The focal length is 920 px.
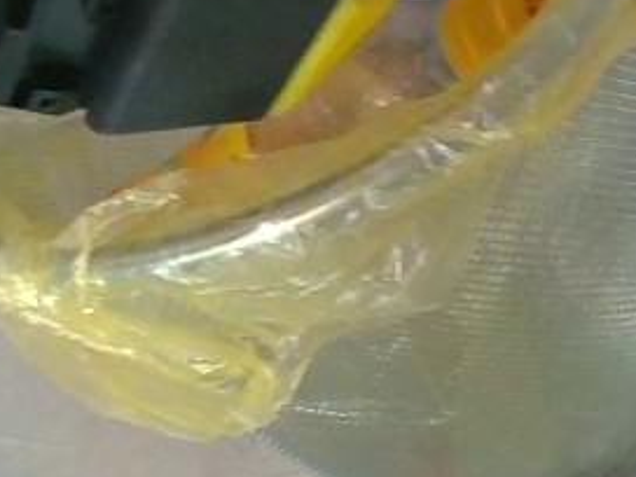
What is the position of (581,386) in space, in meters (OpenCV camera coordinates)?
(0.088, 0.049, 0.309)

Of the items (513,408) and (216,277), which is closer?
(216,277)

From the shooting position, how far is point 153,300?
0.203 meters

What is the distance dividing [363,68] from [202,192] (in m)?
0.054

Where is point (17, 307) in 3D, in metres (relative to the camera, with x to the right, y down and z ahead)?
(-0.067, 0.015, 0.213)

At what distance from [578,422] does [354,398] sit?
3.79 inches

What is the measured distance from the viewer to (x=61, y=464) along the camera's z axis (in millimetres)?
537

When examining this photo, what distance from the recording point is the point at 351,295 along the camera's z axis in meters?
0.205

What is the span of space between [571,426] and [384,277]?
15.7cm

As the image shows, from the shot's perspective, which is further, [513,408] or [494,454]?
[494,454]

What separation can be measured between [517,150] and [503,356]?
10.1 centimetres

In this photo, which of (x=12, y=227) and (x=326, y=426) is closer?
(x=12, y=227)

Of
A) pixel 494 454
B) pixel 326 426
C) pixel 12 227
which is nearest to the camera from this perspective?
pixel 12 227

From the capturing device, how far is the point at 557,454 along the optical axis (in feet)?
1.116

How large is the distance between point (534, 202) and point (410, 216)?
47 millimetres

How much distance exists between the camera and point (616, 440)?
35.3 cm

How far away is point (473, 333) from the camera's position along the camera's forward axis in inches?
9.98

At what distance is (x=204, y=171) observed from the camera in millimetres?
202

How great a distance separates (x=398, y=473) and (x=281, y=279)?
170 millimetres

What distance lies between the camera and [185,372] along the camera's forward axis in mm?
234

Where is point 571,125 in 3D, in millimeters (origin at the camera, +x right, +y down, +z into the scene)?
(60, -27, 214)

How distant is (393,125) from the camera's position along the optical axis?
18.6 cm

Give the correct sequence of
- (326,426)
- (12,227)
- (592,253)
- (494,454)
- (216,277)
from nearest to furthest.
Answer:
(216,277) < (12,227) < (592,253) < (326,426) < (494,454)
